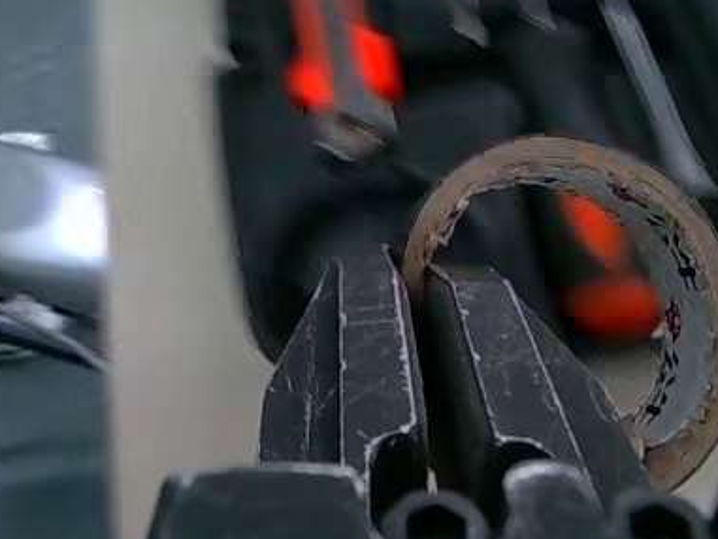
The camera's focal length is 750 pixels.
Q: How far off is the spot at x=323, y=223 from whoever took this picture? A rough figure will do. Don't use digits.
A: Twenty centimetres
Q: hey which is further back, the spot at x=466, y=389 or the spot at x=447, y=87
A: The spot at x=447, y=87
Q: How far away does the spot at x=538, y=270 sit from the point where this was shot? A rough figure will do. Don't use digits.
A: Eighteen centimetres
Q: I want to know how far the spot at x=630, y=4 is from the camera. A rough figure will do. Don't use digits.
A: Twenty-one centimetres
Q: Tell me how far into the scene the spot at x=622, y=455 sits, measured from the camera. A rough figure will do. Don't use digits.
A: Six centimetres
